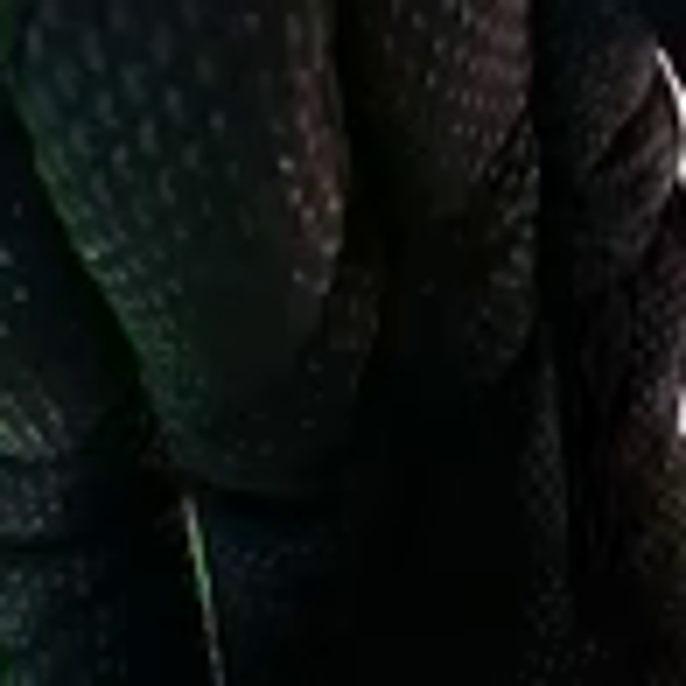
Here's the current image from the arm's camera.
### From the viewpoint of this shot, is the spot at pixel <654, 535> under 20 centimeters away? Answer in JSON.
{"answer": true}

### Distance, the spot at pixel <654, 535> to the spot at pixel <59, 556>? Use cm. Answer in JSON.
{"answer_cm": 6.8}

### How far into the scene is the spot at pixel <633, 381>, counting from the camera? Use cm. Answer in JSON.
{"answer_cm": 9.2}

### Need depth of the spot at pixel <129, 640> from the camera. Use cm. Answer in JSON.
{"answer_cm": 9.5}

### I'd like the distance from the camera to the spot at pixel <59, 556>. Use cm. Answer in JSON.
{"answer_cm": 9.3}

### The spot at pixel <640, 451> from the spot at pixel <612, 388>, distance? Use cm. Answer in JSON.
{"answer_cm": 0.6}

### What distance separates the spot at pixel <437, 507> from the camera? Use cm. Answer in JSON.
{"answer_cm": 8.6}

